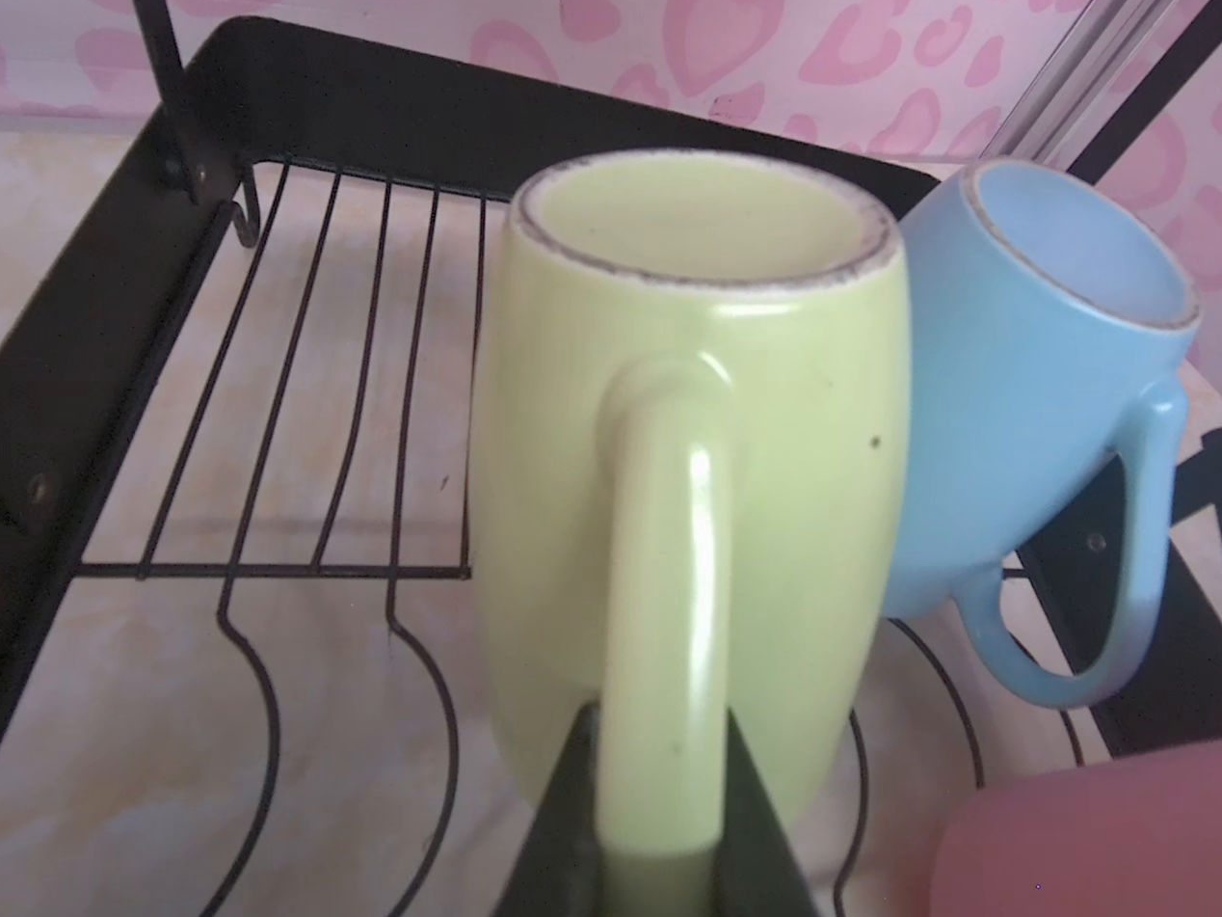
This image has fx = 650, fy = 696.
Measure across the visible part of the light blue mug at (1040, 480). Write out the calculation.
Physical size ~ 12.8 cm
Opposite edges: (1031, 702), (1054, 170)
Size in the image = sqrt((1054 - 1031)**2 + (702 - 170)**2) = 532 px
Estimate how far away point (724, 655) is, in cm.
6.8
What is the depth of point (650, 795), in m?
0.065
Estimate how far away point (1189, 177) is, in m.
0.443
